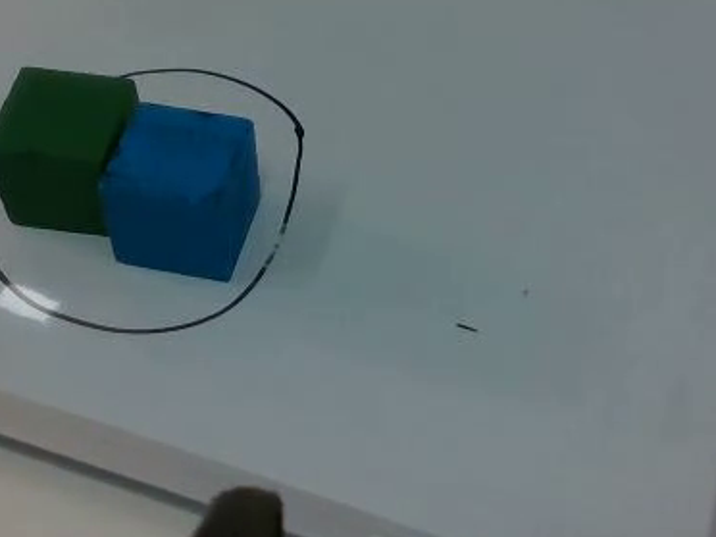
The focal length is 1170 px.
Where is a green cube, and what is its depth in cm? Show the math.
Position in the image: (60, 151)
Endpoints: (34, 228), (72, 73)
Size in pixels = √((72 − 34)² + (228 − 73)²) = 160 px
Physical size ≈ 6.8 cm
Depth = focal length × physical size / size in pixels = 1170 × 6.8 / 160 = 49.7 cm
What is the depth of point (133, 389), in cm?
45.2
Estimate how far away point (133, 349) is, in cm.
46.5
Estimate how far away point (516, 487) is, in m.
0.422
